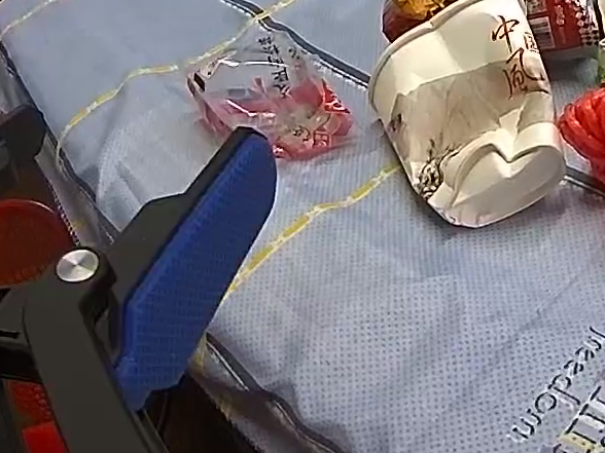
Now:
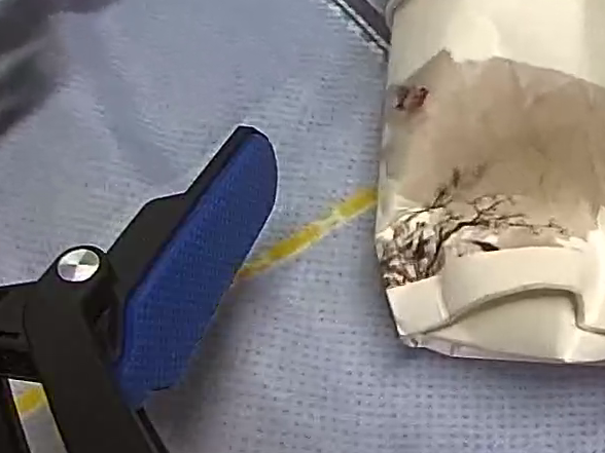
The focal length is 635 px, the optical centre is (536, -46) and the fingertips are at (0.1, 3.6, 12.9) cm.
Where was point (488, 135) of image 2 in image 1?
[435, 119]
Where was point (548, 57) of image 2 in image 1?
[441, 71]
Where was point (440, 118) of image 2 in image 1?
[412, 122]
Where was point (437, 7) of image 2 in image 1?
[388, 76]
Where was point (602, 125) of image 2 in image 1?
[478, 86]
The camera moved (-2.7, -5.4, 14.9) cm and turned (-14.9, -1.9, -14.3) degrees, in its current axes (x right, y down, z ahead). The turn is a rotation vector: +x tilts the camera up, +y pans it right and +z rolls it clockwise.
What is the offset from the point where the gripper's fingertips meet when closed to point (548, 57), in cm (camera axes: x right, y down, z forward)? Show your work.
In image 1: (441, 71)
Lens distortion: small
With the camera's turn undone = (441, 71) rotated by (14.9, 1.9, 14.3) degrees = (458, -118)
Disparity in y = -118 - 57 = -175 px
Pixels from centre = -118 - (-46) = -72 px
Depth = (focal length * move down - pixels from centre * move ahead) / disparity = (635 * (-5.4) - (-72) * 14.9) / (-175) = (-3429 - (-1072.8)) / (-175) = -2356.2 / (-175) = 13.5 cm
Right of the camera = (x - centre x) * depth / focal length = (548 - 536) * 13.5 / 635 = 0.3 cm
Down from the camera = (y - centre y) * depth / focal length = (57 - (-46)) * 13.5 / 635 = 2.2 cm
Offset = (right, down, depth) - fingertips = (0.3, 2.2, 13.5) - (0.1, 3.6, 12.9) = (0.2, -1.4, 0.6) cm
If I closed now, would that point be between the fingertips? maybe
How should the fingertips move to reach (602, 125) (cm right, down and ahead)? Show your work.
In image 1: (478, 86)
Lens distortion: small
With the camera's turn undone = (478, 86) rotated by (14.9, 1.9, 14.3) degrees = (490, -95)
Disparity in y = -95 - 125 = -220 px
Pixels from centre = -95 - (-46) = -49 px
Depth = (focal length * move down - pixels from centre * move ahead) / disparity = (635 * (-5.4) - (-49) * 14.9) / (-220) = (-3429 - (-730.1)) / (-220) = -2698.9 / (-220) = 12.3 cm
Right of the camera = (x - centre x) * depth / focal length = (602 - 536) * 12.3 / 635 = 1.3 cm
Down from the camera = (y - centre y) * depth / focal length = (125 - (-46)) * 12.3 / 635 = 3.3 cm
Offset = (right, down, depth) - fingertips = (1.3, 3.3, 12.3) - (0.1, 3.6, 12.9) = (1.2, -0.3, -0.6) cm
If I closed now, would that point be between the fingertips? yes
